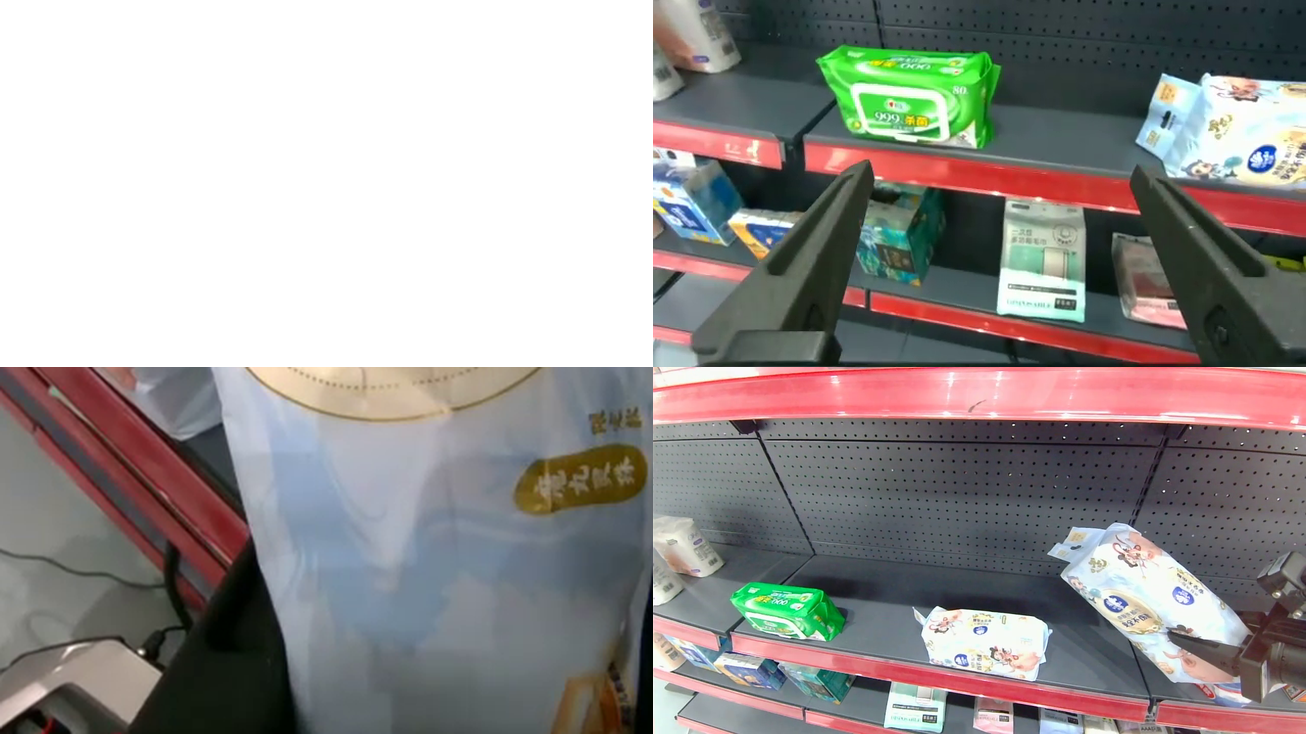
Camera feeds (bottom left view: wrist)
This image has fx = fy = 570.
Operator: How far is pixel 25,545 from where the picture was taken? In metres, please. Just the number.
Robot: 1.324
Operator: What distance is there between pixel 62,707 and pixel 223,709? In metres, please. Just the number.
Robot: 1.036
Operator: Along the optical axis, what's the offset from pixel 158,475 to pixel 54,624? In metres, please. Just the number.
Robot: 0.927
